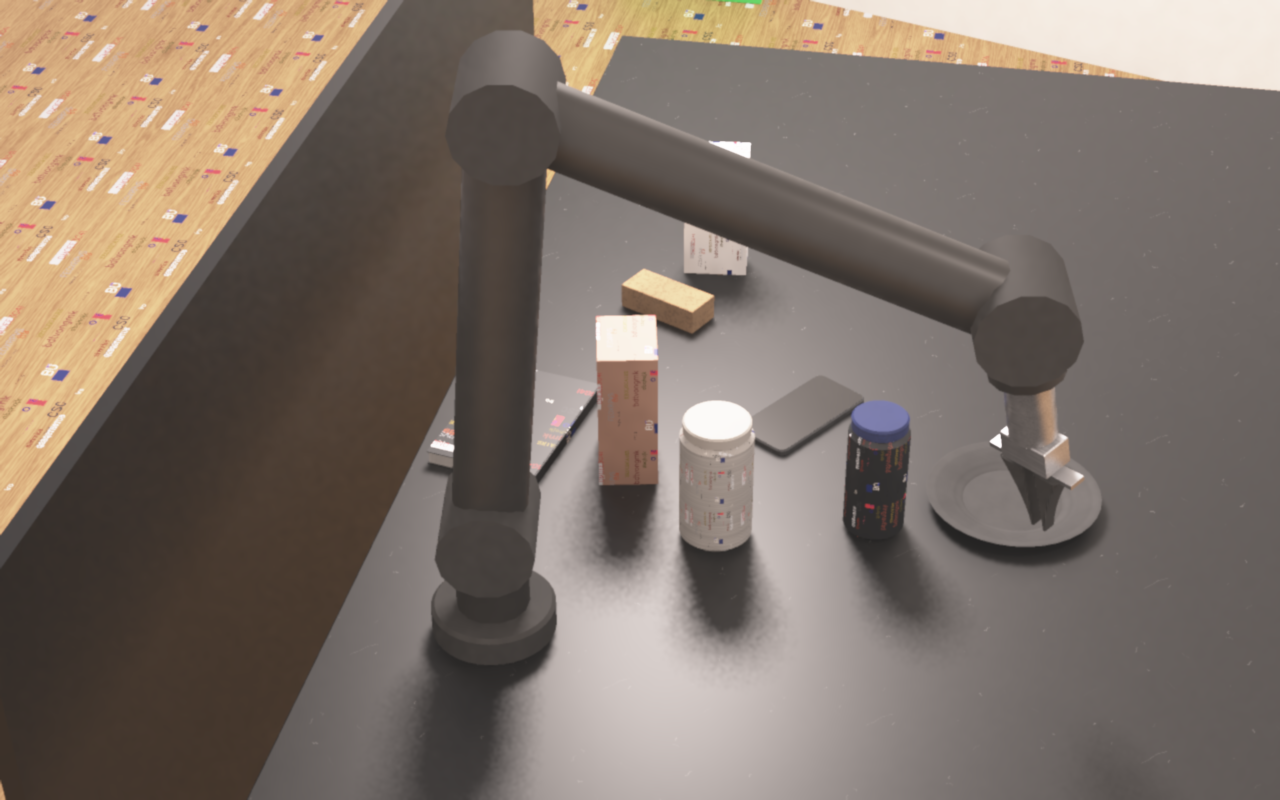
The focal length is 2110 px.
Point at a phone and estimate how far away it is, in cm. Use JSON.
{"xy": [803, 414], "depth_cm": 244.4}
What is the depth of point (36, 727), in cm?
183.3
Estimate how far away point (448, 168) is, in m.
2.935
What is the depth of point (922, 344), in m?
2.578
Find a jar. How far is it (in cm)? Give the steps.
Position in the image: (876, 470)
Edge pixels: (871, 539), (882, 400)
Size in the image = sqrt((882 - 871)^2 + (539 - 400)^2) = 139 px
Real size ≈ 15.4 cm
Distance from the camera = focal length * real size / size in the image = 2110 * 15.4 / 139 = 233.8 cm
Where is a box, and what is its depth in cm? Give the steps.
Position in the image: (668, 300)
Edge pixels: (623, 284), (711, 317)
Size in the image = sqrt((711 - 623)^2 + (317 - 284)^2) = 94 px
Real size ≈ 11.9 cm
Distance from the camera = focal length * real size / size in the image = 2110 * 11.9 / 94 = 267.1 cm
